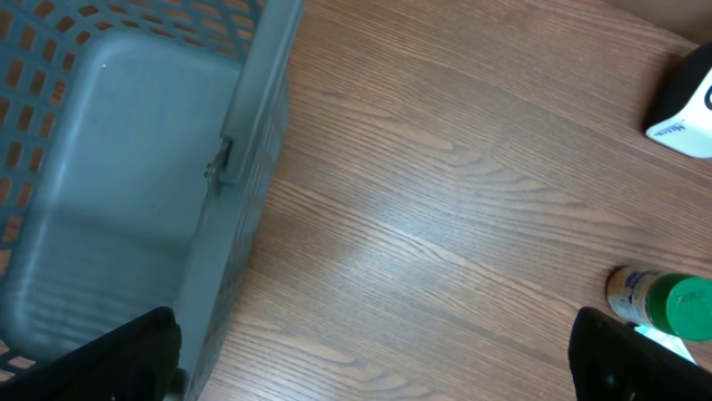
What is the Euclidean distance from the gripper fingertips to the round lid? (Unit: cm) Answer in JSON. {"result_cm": 43.8}
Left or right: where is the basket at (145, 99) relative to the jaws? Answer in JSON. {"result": "left"}
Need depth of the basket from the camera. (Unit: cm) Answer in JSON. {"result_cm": 40.6}
